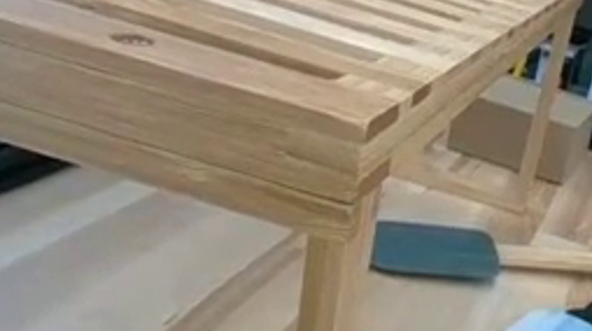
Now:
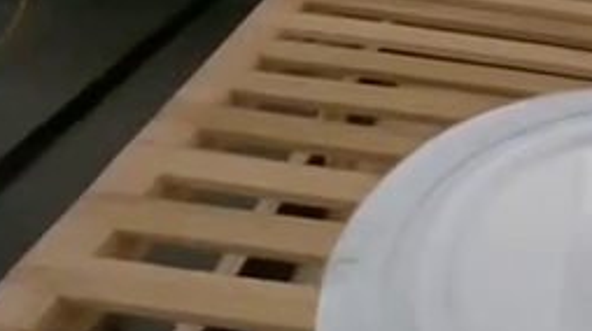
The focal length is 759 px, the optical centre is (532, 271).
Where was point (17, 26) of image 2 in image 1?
hidden
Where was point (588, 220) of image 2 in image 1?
out of view
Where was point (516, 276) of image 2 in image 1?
out of view
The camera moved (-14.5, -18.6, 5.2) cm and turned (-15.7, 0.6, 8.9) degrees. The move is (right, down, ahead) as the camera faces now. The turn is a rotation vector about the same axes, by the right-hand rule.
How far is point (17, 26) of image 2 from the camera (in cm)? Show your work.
Same point in image 1: hidden, so can't triangulate
Estimated depth ≈ 177.0 cm
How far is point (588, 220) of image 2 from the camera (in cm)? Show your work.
Same point in image 1: out of view, so can't triangulate
Estimated depth ≈ 7.6 cm
